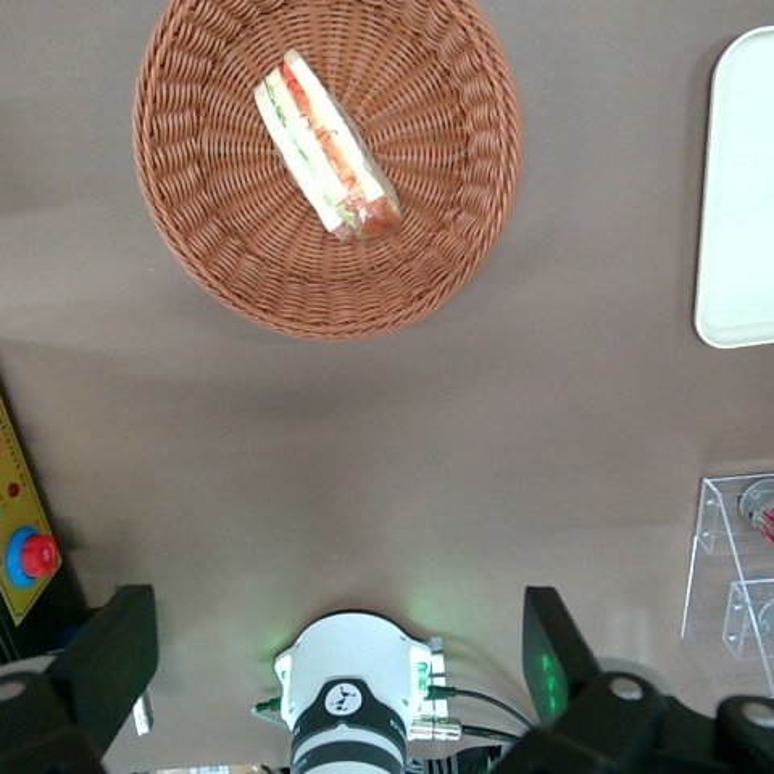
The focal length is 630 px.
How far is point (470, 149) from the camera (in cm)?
50.6
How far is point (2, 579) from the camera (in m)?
0.57
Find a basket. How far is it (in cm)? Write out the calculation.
Pixel: (416, 68)
Opposite edges: (137, 170), (518, 170)
Apparent span = 518 - 137 = 381 px
Physical span: about 29.1 cm
Depth = focal length * physical span / apparent span = 630 * 29.1 / 381 = 48.1 cm
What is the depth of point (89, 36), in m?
0.49
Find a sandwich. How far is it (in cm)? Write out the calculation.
Pixel: (320, 145)
Opposite edges: (291, 171), (355, 131)
Apparent span = sqrt((355 - 291)^2 + (171 - 131)^2) = 75 px
Physical span: about 5.3 cm
Depth = focal length * physical span / apparent span = 630 * 5.3 / 75 = 44.5 cm
